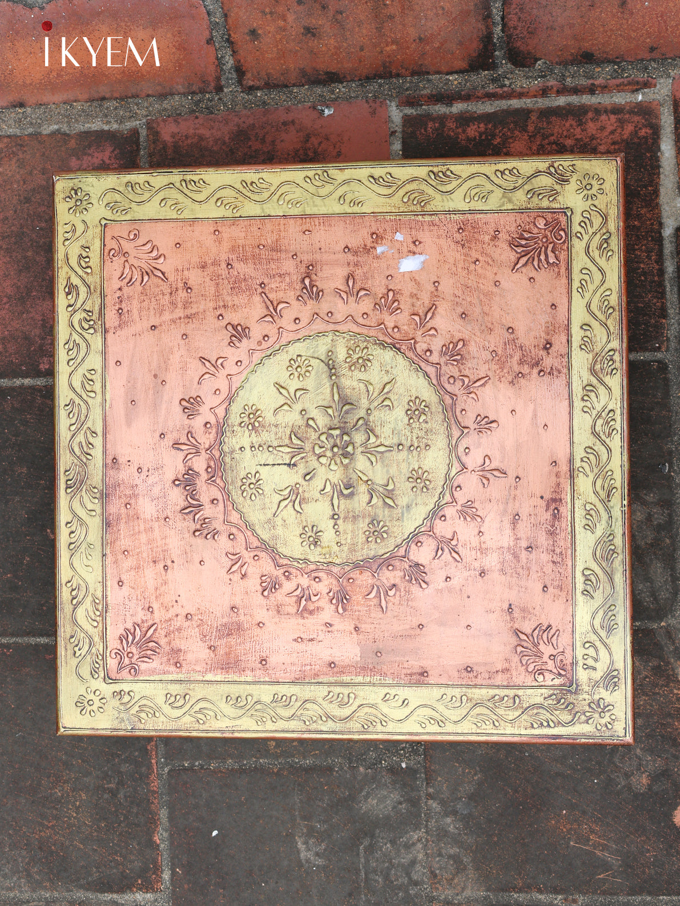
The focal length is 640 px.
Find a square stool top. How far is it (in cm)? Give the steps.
Pixel: (345, 451)
Opposite edges: (308, 166), (381, 737)
Apparent size = √((381 - 308)² + (737 - 166)²) = 576 px
Physical size ≈ 30.6 cm
Distance = focal length · physical size / apparent size = 640 · 30.6 / 576 = 34.0 cm
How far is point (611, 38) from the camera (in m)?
0.37
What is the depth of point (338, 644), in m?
0.34
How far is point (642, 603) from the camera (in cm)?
39.0
